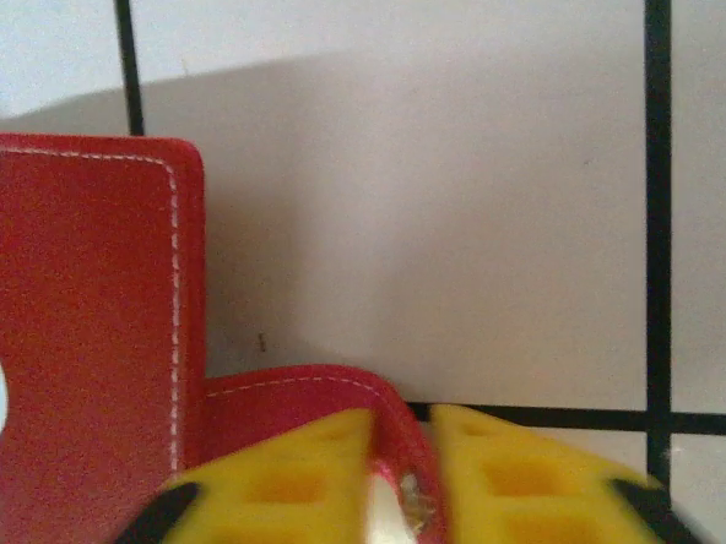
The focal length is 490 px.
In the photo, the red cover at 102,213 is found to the left of the gripper.
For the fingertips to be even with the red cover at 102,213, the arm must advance 0.3in.
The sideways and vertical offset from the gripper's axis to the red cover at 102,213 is 2.0in to the left and 1.7in up.
